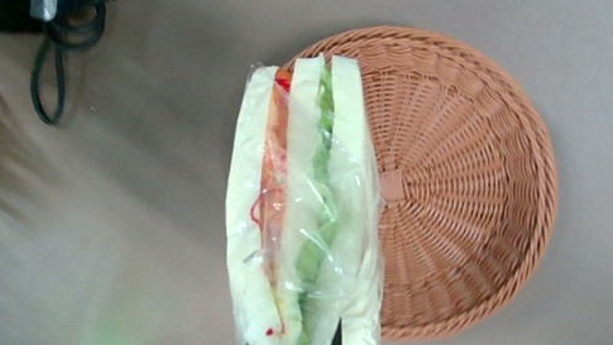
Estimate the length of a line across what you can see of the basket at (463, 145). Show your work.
True size ≈ 26.5 cm
Edges: (401, 28), (490, 314)
Size in pixels = √((490 - 401)² + (314 - 28)²) = 300 px
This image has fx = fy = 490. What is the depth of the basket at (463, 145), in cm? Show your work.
Distance = focal length × true size / size in pixels = 490 × 26.5 / 300 = 43.3 cm
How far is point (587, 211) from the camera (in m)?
0.453
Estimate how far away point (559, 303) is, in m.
0.482
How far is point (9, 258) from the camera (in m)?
0.654
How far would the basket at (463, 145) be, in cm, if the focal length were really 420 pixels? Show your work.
Distance = focal length × true size / size in pixels = 420 × 26.5 / 300 = 37.1 cm
